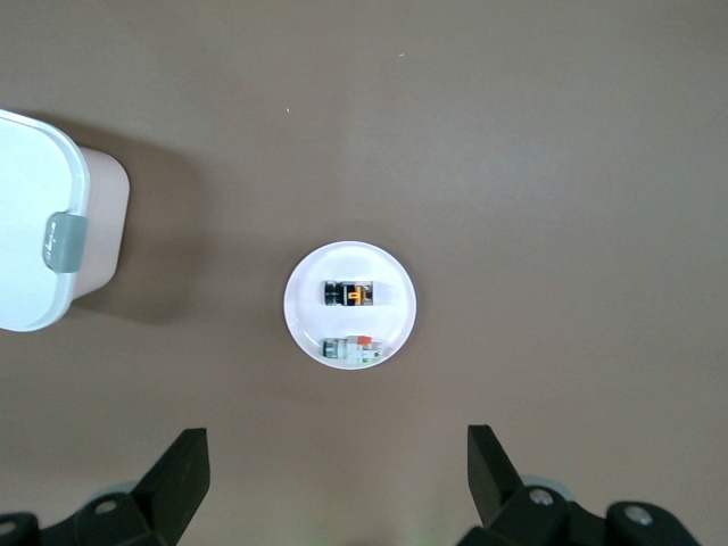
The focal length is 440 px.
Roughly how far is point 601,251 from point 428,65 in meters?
0.35

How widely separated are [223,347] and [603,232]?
56.7cm

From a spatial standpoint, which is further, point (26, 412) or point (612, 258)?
point (26, 412)

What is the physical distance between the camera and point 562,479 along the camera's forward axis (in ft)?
2.19

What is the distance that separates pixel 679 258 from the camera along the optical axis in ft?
1.99

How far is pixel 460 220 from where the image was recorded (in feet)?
2.00

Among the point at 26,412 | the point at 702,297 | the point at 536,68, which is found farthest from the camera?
the point at 26,412

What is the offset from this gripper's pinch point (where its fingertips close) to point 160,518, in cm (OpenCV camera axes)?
(-4.4, 0.5, -4.8)

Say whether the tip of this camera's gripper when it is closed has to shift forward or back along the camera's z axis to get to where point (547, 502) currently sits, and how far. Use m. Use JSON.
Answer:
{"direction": "back", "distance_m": 0.063}

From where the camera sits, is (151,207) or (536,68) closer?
(536,68)

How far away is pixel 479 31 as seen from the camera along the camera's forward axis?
570mm

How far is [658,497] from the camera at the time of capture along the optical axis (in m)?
0.67

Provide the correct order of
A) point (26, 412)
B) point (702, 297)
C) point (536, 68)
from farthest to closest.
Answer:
point (26, 412) → point (702, 297) → point (536, 68)

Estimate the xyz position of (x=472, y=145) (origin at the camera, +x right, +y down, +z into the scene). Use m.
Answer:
(0.143, -0.175, 0.593)

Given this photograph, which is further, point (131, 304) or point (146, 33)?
point (131, 304)

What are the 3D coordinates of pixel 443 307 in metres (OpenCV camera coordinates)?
(0.109, 0.047, 0.631)

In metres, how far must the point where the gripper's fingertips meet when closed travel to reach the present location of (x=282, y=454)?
0.57

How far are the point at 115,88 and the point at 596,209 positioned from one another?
2.235 ft

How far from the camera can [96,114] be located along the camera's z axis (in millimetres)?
605

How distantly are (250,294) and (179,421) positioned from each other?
235 millimetres

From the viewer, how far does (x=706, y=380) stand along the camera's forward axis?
2.076ft

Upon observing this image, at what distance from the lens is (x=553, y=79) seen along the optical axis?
1.889 ft

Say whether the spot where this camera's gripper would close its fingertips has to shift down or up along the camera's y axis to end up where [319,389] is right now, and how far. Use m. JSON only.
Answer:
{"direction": "down", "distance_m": 0.112}

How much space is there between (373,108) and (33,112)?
47.3 cm

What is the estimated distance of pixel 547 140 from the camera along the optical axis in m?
0.59

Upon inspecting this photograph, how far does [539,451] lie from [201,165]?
647 mm

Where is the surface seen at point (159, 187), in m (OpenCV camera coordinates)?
(-0.292, -0.124, 0.618)
